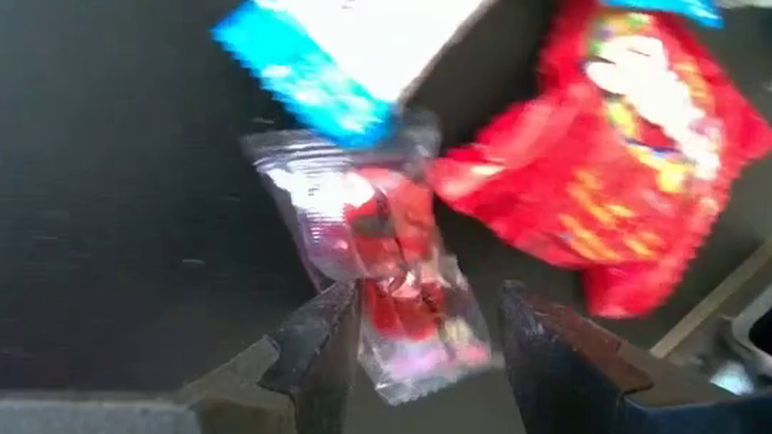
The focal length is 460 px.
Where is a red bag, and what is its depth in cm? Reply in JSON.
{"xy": [631, 149], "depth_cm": 9.7}
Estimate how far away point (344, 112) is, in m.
0.084
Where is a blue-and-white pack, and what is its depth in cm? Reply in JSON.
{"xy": [340, 42], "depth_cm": 8.1}
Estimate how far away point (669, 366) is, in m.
0.067
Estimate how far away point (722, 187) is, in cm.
11.6
